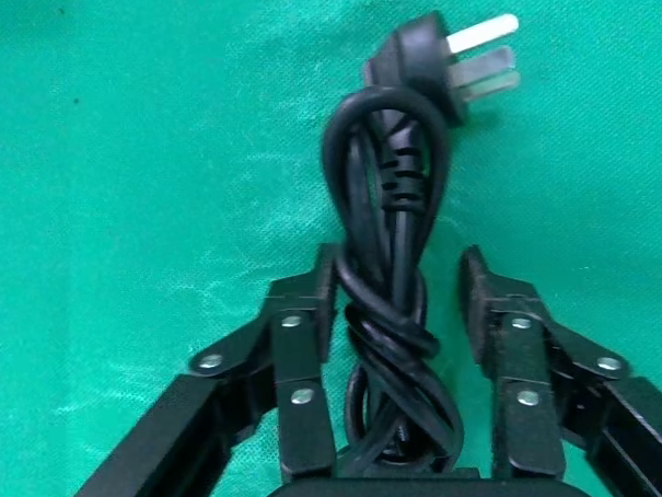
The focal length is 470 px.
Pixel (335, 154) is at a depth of 130 millimeters.
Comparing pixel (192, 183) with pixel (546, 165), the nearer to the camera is pixel (546, 165).
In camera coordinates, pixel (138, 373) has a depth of 198 millimeters.
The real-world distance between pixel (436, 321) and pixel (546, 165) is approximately 68 millimeters.
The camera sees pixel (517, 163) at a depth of 162 millimeters.
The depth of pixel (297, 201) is 180 millimeters.
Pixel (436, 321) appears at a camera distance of 170 millimeters.
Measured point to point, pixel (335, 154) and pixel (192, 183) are 80 millimeters apart.
